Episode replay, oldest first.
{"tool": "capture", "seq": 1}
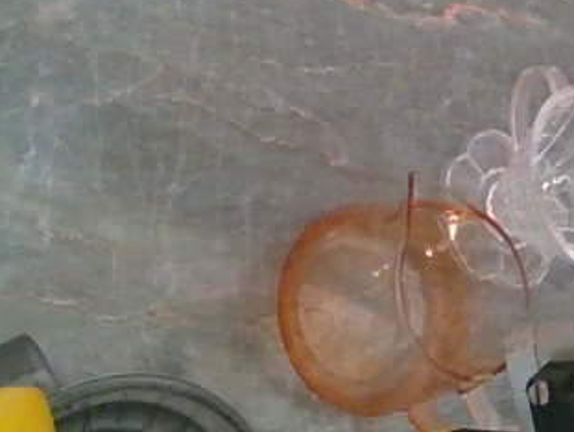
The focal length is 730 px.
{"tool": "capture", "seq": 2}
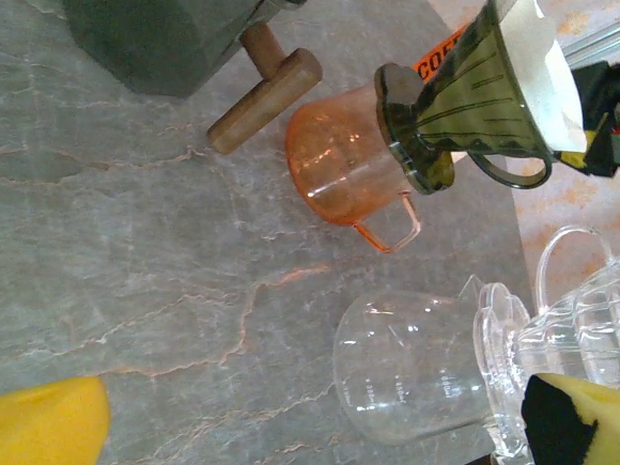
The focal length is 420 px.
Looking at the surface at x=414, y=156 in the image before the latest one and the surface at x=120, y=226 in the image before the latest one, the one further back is the surface at x=414, y=156 in the image before the latest one.
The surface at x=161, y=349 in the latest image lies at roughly 213 millimeters from the camera.
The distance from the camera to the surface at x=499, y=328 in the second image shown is 248 millimeters.
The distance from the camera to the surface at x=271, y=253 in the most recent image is 287 millimeters.
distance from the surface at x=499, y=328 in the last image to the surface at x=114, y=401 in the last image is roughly 211 millimeters
